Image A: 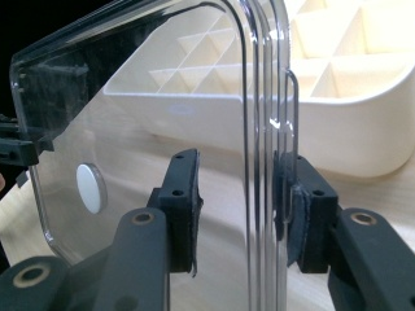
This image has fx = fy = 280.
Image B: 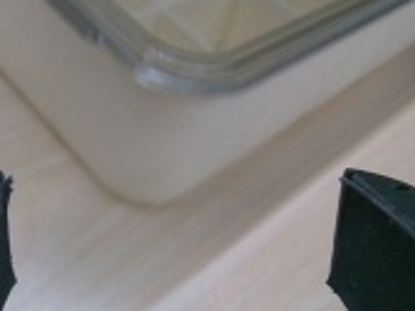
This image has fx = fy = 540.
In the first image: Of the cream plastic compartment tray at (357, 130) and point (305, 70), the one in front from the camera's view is the cream plastic compartment tray at (357, 130).
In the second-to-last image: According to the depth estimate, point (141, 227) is 7 centimetres from the camera.
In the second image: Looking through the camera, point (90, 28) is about 16 centimetres away.
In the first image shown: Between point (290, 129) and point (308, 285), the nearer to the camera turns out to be point (290, 129).
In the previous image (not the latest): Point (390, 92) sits 12 centimetres from the camera.
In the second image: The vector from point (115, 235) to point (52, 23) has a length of 9 centimetres.
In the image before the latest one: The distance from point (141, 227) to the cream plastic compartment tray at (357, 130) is 12 centimetres.
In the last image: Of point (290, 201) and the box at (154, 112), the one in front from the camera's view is the box at (154, 112).
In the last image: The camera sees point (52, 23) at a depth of 19 centimetres.
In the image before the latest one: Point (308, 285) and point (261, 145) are 11 centimetres apart.
